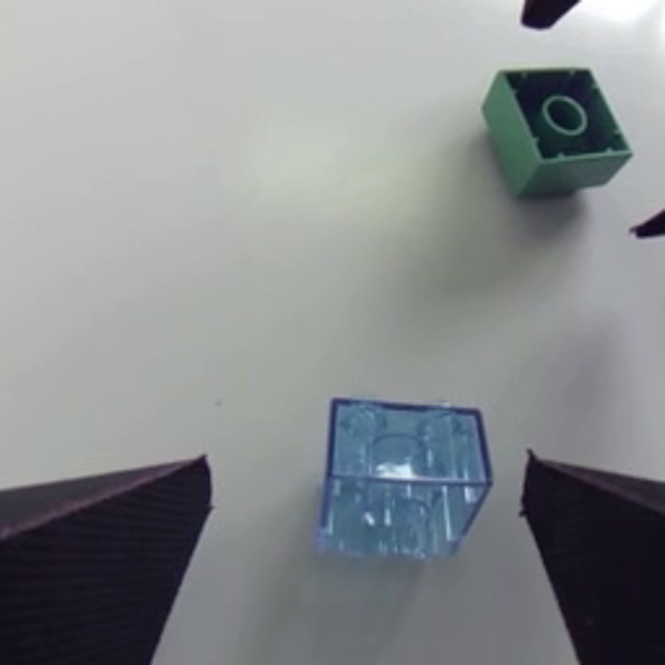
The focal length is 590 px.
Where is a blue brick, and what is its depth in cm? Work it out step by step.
Pixel: (409, 481)
Endpoints: (324, 474), (490, 488)
Size in pixels = √((490 - 324)² + (488 - 474)²) = 167 px
True size ≈ 3.2 cm
Distance = focal length · true size / size in pixels = 590 · 3.2 / 167 = 11.3 cm
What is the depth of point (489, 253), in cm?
15.8
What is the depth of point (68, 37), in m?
0.166
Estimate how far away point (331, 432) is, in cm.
11.2
